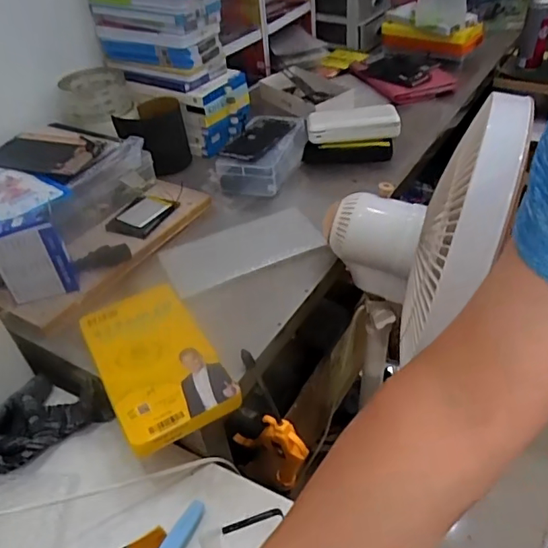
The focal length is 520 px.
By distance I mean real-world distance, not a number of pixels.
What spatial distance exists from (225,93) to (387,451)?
2.304 feet

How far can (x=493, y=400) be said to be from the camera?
28.9 cm

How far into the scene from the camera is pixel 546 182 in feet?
0.829

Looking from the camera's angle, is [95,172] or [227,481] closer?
[227,481]

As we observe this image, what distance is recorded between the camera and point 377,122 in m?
0.779

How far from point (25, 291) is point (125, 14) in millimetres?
481

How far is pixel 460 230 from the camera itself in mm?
430

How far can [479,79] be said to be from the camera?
3.287 ft

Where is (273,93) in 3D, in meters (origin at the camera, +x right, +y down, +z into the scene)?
(0.000, -0.345, 1.008)

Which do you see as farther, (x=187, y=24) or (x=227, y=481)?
(x=187, y=24)

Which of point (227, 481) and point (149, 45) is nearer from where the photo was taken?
point (227, 481)

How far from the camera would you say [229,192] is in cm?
77.3

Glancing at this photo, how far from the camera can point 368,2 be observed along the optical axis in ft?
3.659

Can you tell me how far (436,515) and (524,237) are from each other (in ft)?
0.563

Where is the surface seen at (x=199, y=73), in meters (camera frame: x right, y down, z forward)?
(-0.116, -0.312, 0.824)

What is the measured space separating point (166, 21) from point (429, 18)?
53.9 cm

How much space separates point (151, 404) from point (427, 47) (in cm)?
95.5

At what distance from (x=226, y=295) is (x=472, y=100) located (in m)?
0.651

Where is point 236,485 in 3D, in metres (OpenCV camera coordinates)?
(-0.034, 0.194, 0.468)

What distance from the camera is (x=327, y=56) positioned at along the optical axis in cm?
111.3

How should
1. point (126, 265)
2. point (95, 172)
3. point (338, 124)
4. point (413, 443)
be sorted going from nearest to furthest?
point (413, 443), point (126, 265), point (95, 172), point (338, 124)

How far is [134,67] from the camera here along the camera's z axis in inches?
33.56

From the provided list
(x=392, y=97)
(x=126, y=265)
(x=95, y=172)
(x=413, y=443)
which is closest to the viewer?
(x=413, y=443)
